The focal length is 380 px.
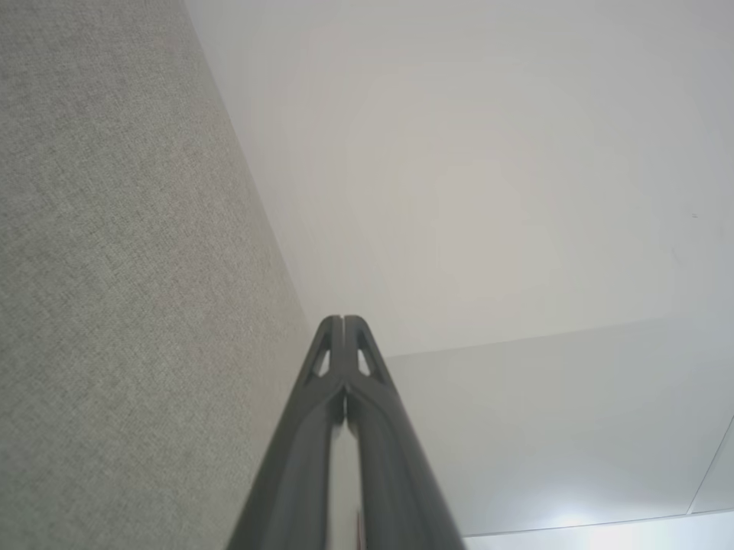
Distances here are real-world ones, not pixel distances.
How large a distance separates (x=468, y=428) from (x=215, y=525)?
0.85m

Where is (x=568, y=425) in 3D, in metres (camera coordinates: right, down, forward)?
(0.482, 0.360, 0.925)

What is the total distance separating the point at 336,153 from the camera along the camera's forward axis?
0.58 metres

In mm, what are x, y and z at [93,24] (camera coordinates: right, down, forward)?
(-152, -140, 192)

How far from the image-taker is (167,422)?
0.643 ft

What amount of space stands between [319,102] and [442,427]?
2.664 ft

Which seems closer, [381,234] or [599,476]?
[381,234]

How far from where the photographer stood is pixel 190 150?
271 mm

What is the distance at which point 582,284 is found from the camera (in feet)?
2.14

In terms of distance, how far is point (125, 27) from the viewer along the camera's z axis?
22.0 centimetres

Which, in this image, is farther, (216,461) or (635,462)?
(635,462)

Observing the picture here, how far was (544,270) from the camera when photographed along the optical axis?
2.128 feet

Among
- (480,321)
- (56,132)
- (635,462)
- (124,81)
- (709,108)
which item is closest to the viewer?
(56,132)

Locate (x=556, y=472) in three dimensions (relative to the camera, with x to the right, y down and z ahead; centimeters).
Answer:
(50.7, 53.0, 103.3)

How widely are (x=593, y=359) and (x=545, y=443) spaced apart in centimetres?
30.3

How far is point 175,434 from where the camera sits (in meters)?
0.20

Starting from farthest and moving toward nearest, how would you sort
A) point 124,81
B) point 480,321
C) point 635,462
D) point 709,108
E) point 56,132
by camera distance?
point 635,462 > point 480,321 > point 709,108 > point 124,81 > point 56,132

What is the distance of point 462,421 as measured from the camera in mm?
950

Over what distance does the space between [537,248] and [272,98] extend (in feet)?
1.57

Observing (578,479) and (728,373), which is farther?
(578,479)

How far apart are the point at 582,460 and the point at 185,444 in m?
1.09

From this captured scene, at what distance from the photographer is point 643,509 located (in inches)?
42.70

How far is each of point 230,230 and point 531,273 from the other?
1.717 feet
